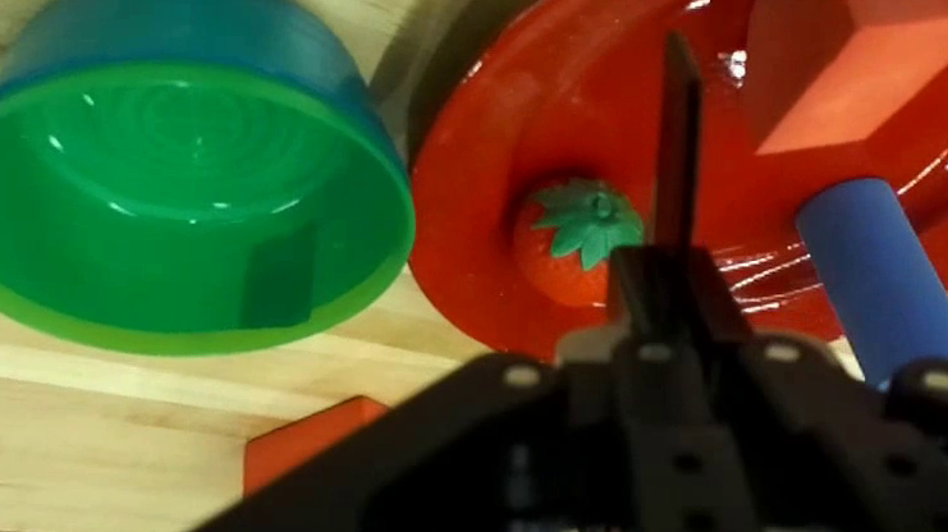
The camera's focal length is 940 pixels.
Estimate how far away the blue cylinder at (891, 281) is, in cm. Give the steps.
Actual size ~ 3.6 cm
Opposite edges: (834, 308), (930, 264)
Size in pixels = sqrt((930 - 834)**2 + (308 - 264)**2) = 106 px
Depth = focal length * actual size / size in pixels = 940 * 3.6 / 106 = 31.9 cm
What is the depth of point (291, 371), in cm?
41.2
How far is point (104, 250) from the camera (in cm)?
28.6
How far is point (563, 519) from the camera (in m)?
0.124
